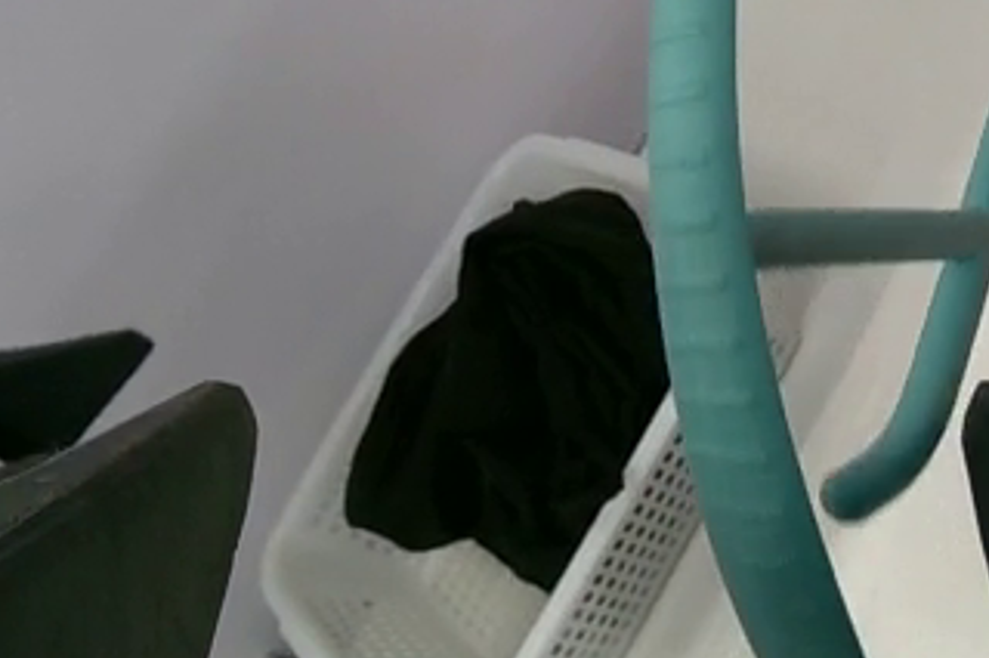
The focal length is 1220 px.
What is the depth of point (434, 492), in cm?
71.3
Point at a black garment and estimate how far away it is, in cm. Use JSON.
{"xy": [517, 403], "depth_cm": 64.3}
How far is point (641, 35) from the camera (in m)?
0.970
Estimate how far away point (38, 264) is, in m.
0.748
